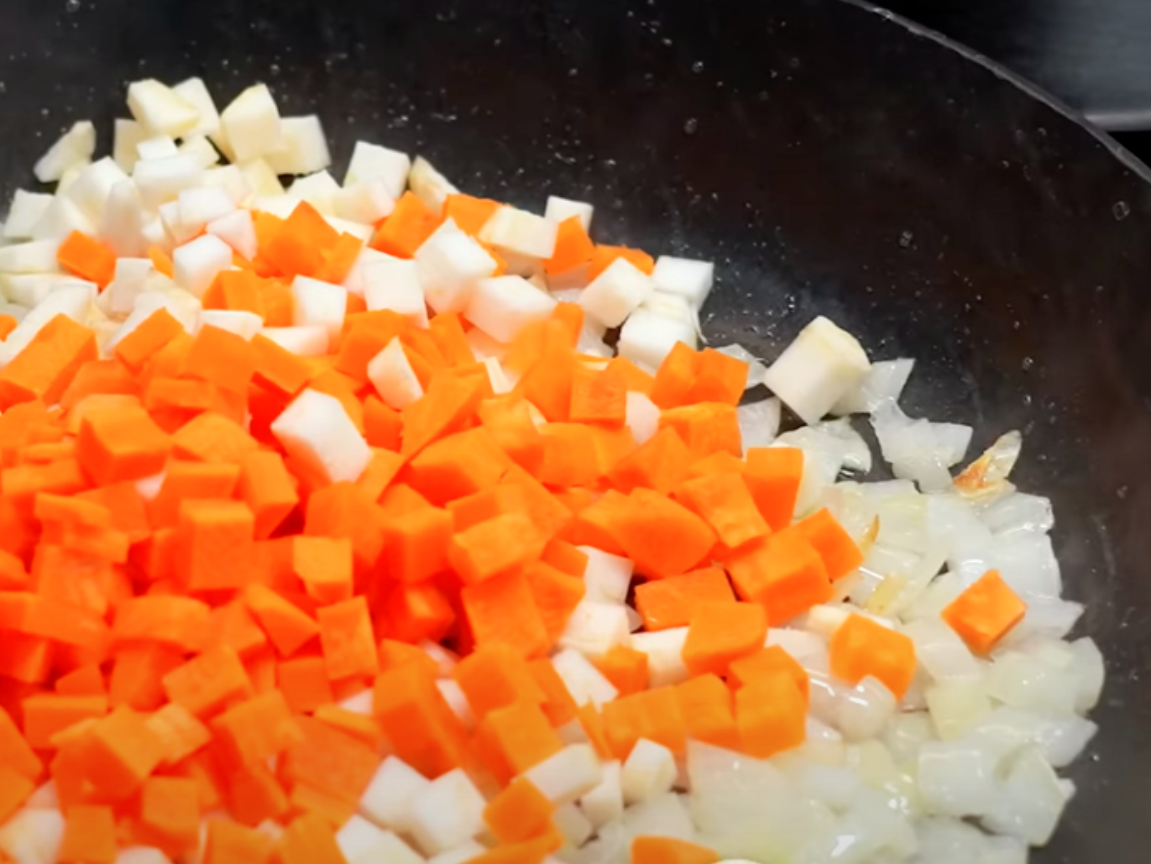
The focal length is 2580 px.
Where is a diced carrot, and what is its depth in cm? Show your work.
Location: (652, 531)
Opposite edges: (591, 504), (709, 553)
Size in the image = sqrt((709 - 591)**2 + (553 - 504)**2) = 128 px
Physical size ~ 1.5 cm
Depth = focal length * physical size / size in the image = 2580 * 1.5 / 128 = 30.2 cm
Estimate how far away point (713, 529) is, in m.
0.307
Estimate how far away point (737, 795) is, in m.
0.285
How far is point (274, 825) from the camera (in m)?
0.281
